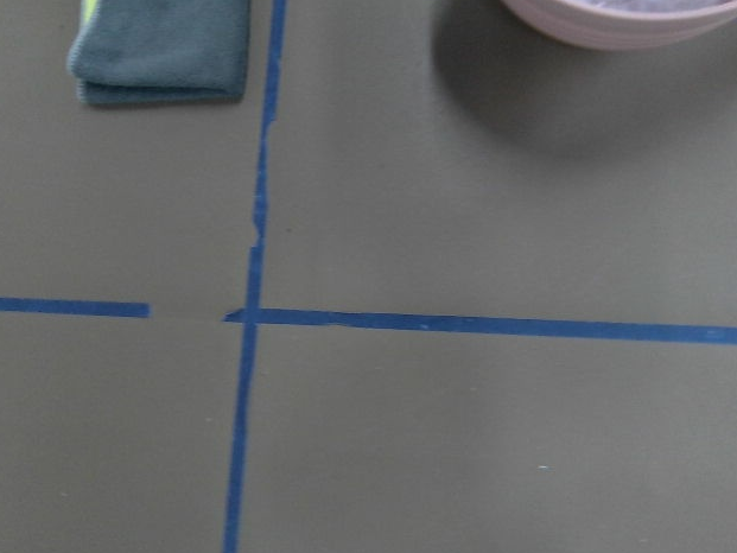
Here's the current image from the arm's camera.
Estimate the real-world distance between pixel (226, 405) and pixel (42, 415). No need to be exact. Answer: 133 mm
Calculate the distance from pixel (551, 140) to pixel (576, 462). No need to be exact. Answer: 195 mm
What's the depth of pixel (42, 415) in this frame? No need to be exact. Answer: 374 mm
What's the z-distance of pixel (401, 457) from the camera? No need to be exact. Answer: 337 mm
